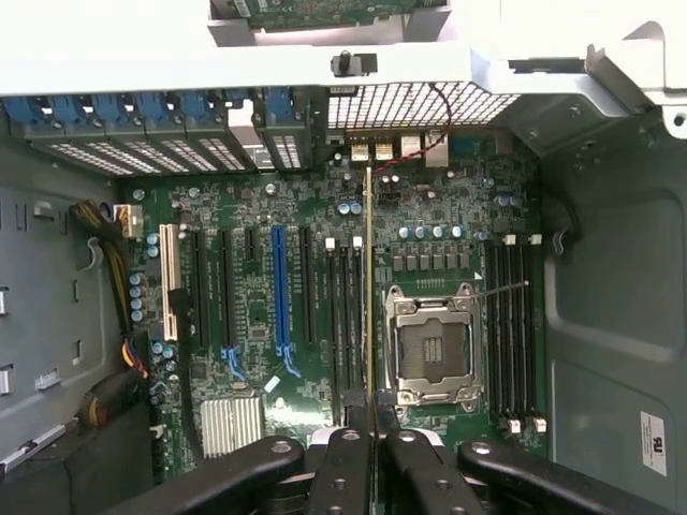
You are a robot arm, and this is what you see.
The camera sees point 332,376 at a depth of thirty-three centimetres.
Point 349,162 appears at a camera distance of thirty-three centimetres.
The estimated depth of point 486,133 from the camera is thirty-one centimetres.
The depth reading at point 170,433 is thirty-three centimetres.
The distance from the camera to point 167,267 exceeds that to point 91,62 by fourteen centimetres.
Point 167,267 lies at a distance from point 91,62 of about seventeen centimetres.
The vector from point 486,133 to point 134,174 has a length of twenty-six centimetres.
